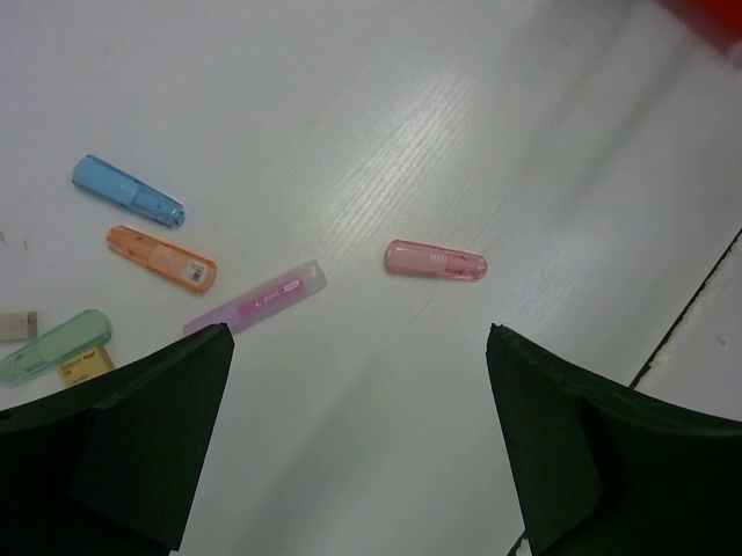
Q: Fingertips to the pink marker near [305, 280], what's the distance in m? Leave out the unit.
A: 0.219
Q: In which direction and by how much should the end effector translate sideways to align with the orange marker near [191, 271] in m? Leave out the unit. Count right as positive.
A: -0.133
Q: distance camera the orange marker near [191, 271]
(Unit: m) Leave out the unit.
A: 0.348
